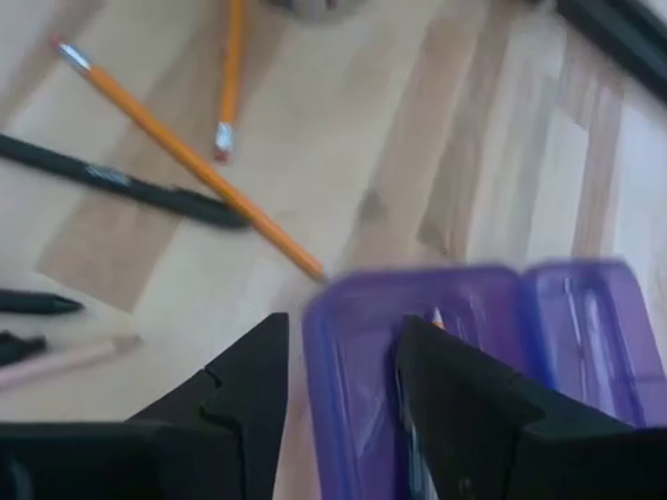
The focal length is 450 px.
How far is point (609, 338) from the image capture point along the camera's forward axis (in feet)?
1.17

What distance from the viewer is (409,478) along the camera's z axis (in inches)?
9.55

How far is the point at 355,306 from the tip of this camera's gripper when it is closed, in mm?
148

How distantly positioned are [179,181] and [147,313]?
0.07 m

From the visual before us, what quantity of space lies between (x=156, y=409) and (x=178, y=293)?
6.46 inches

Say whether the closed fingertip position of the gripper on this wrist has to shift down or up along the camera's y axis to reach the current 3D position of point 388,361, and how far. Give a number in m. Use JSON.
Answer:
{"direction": "down", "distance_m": 0.044}

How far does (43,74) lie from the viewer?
21.1cm

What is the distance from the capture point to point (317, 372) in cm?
21.3

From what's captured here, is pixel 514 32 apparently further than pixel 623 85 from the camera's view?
No

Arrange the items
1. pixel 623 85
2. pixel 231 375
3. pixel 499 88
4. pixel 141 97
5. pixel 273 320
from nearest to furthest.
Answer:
pixel 231 375 < pixel 273 320 < pixel 141 97 < pixel 499 88 < pixel 623 85

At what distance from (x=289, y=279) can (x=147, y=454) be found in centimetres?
21.2

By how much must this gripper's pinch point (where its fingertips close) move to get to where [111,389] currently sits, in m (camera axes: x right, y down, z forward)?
(-0.102, 0.043, 0.084)

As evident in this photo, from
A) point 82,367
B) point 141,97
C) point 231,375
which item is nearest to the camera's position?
point 231,375

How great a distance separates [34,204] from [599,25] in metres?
0.50

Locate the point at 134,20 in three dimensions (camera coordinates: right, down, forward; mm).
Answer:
(-110, -127, 240)

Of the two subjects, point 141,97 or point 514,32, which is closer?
point 141,97

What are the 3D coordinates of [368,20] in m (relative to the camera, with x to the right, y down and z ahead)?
(0.024, -0.162, 0.320)

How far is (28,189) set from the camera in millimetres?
197

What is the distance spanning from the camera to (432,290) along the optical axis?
0.28 meters

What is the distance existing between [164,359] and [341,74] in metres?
0.21

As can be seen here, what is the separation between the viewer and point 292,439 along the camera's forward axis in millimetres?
225

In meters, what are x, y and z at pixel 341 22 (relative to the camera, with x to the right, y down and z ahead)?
(0.005, -0.155, 0.308)

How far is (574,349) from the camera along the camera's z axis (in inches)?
13.25

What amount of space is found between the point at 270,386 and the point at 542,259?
0.31 metres

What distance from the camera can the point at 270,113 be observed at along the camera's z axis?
265 mm

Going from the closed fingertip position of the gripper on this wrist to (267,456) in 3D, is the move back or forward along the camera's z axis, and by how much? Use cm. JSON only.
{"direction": "back", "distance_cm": 3.3}

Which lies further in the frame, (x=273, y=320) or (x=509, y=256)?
(x=509, y=256)
